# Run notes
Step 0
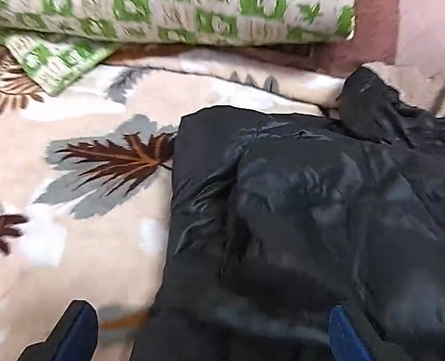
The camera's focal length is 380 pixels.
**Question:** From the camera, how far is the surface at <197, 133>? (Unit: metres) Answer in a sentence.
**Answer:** From the lens, the surface at <197, 133> is about 0.309 m away.

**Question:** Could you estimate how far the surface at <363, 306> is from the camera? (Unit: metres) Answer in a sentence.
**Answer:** The photo places the surface at <363, 306> at a depth of 0.196 m.

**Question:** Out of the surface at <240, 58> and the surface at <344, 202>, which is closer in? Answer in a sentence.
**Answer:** Of the surface at <240, 58> and the surface at <344, 202>, nearest the camera position is the surface at <344, 202>.

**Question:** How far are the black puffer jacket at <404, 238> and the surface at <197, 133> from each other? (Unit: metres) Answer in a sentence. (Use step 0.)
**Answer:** The actual distance between the black puffer jacket at <404, 238> and the surface at <197, 133> is close to 0.178 m.

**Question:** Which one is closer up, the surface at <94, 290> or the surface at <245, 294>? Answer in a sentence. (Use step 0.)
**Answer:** Measured from the camera, the closer of the surface at <94, 290> and the surface at <245, 294> is the surface at <245, 294>.

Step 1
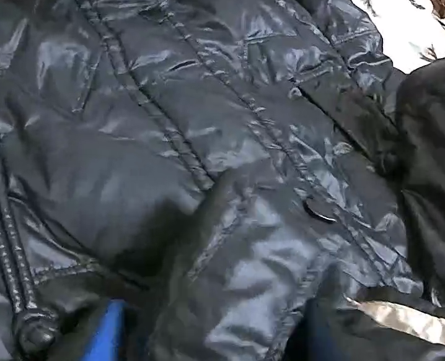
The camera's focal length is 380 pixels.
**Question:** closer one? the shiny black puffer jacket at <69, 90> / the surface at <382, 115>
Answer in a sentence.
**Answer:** Between the shiny black puffer jacket at <69, 90> and the surface at <382, 115>, the one closer to the camera is the shiny black puffer jacket at <69, 90>.

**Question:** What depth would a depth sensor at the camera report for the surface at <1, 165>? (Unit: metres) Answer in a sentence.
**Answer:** In camera coordinates, the surface at <1, 165> has a depth of 0.132 m.

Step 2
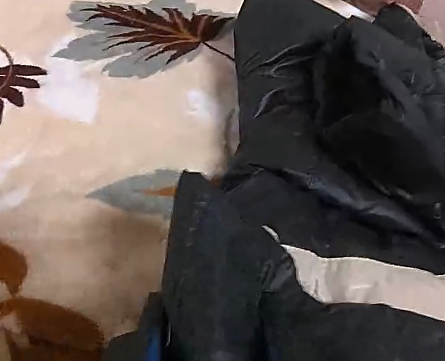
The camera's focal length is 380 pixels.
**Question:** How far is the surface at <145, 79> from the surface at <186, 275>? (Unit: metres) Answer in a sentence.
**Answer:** The actual distance between the surface at <145, 79> and the surface at <186, 275> is close to 0.185 m.

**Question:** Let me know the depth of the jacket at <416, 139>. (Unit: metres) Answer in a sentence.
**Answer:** From where the picture was taken, the jacket at <416, 139> is about 0.172 m away.

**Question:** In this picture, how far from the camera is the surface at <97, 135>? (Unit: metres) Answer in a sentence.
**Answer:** Relative to the camera, the surface at <97, 135> sits at a depth of 0.219 m.

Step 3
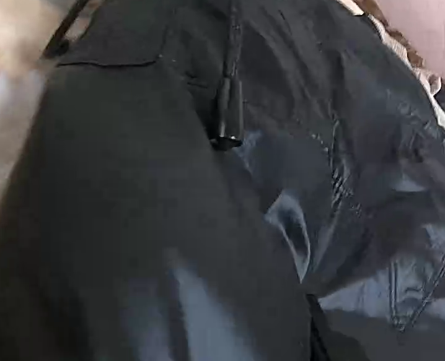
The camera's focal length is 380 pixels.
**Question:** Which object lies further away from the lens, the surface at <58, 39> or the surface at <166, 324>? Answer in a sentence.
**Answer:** Of the surface at <58, 39> and the surface at <166, 324>, the more distant from the viewpoint is the surface at <58, 39>.

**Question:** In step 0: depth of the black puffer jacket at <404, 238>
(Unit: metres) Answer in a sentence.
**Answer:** The camera's distance to the black puffer jacket at <404, 238> comes out to 0.216 m.

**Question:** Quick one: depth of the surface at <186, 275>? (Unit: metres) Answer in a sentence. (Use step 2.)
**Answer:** The distance between the lens and the surface at <186, 275> is 0.117 m.

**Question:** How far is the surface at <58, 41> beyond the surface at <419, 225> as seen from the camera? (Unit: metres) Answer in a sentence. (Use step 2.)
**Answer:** The depth of the surface at <58, 41> exceeds that of the surface at <419, 225> by 0.064 m.

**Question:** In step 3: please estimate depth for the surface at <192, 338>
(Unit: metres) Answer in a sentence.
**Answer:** The distance from the camera to the surface at <192, 338> is 0.080 m.

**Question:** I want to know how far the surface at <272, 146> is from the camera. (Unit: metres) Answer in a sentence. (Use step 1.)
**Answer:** The z-distance from the camera to the surface at <272, 146> is 0.186 m.

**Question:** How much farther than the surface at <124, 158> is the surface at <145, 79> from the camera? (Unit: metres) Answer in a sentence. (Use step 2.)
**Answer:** Depth-wise, the surface at <145, 79> exceeds the surface at <124, 158> by 0.051 m.

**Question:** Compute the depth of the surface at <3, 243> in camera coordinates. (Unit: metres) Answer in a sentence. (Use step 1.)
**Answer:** The depth at the surface at <3, 243> is 0.116 m.

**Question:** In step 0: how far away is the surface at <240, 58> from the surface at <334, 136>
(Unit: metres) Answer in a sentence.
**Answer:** Between the surface at <334, 136> and the surface at <240, 58>, the distance is 0.225 m.

